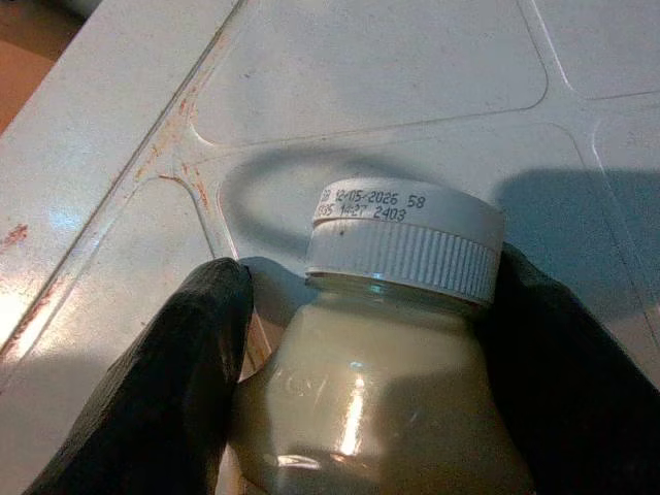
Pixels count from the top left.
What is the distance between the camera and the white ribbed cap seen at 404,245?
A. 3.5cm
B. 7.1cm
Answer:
B
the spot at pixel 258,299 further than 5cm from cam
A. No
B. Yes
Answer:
B
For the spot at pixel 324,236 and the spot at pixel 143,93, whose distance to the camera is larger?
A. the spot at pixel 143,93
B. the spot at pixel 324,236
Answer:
A
